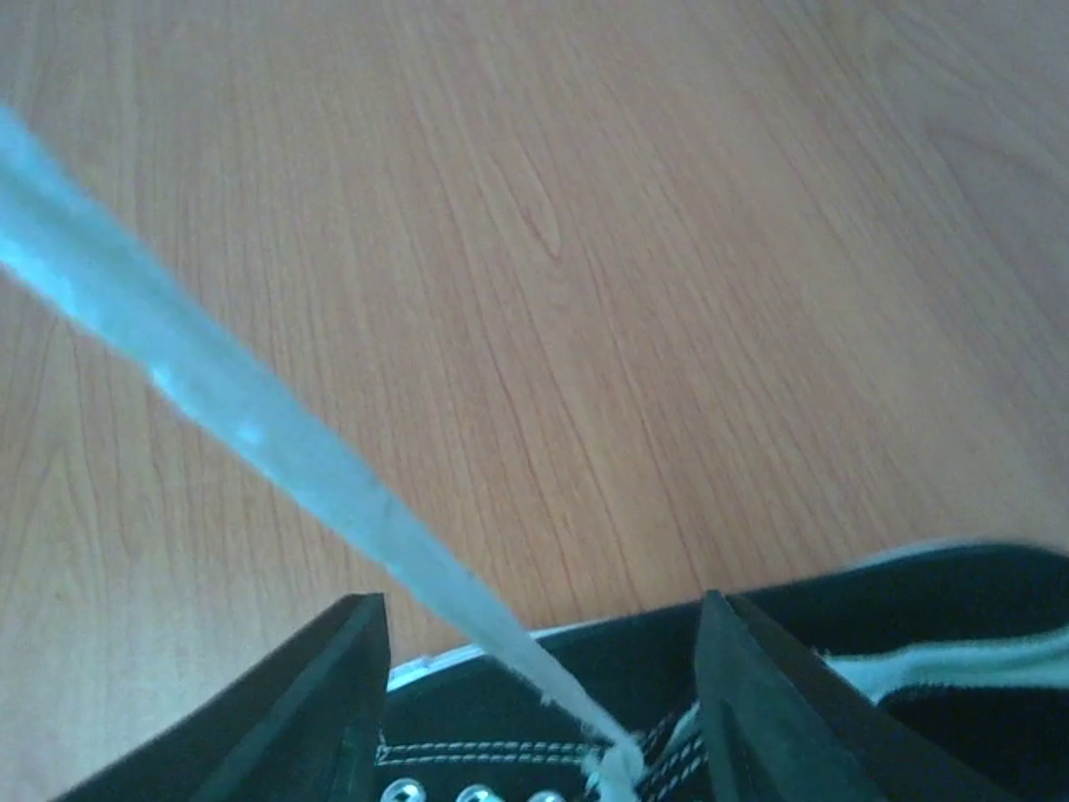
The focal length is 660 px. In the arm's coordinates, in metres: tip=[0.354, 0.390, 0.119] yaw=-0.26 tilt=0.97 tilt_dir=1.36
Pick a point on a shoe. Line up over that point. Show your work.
Shoe: at (904, 675)
Where the gripper would land: (566, 687)
Error right in the picture: about 0.074 m
Error up in the picture: about 0.001 m
Picture right, in the arm's axes = (cos(yaw), sin(yaw)) = (cos(-0.26), sin(-0.26)) = (0.966, -0.257)
Picture up, in the arm's axes = (-sin(yaw), cos(yaw)) = (0.257, 0.966)
Move = error right * picture right + error up * picture up = 0.074 * (0.966, -0.257) + 0.001 * (0.257, 0.966) = (0.072, -0.018) m
New position = tip + move = (0.354, 0.390) + (0.072, -0.018) = (0.426, 0.372) m
Distance to move = sqrt(0.072^2 + (-0.018)^2) = 0.074 m
Lined up to begin with (within 0.02 m)? 0.074 >= 0.02, so no
